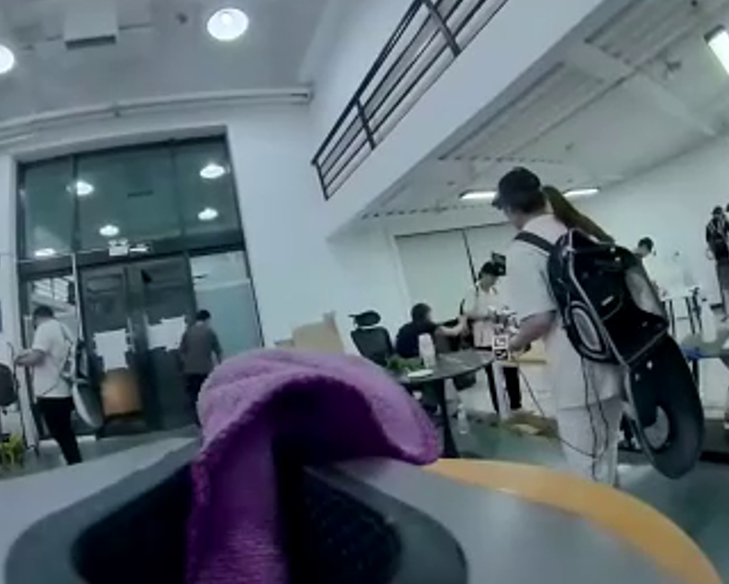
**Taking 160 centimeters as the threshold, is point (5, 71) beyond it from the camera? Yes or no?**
yes

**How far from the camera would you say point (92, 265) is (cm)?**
366.4 centimeters

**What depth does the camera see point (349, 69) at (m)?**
3.878 meters

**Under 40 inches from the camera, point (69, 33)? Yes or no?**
no

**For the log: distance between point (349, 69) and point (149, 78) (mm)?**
2828 millimeters

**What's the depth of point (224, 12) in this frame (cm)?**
313.3 centimeters

